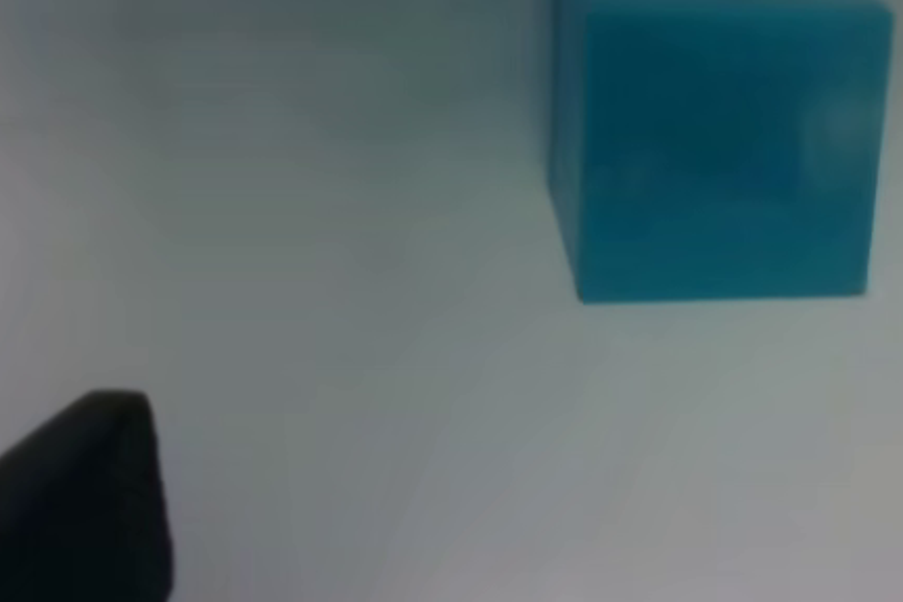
the cube offset from the jaw tips along pointing direction (cm) = 4.6
wrist cam up-down from the gripper axis to the cube (cm; count up as positive) = 1.3
the cube L/R of the gripper = right
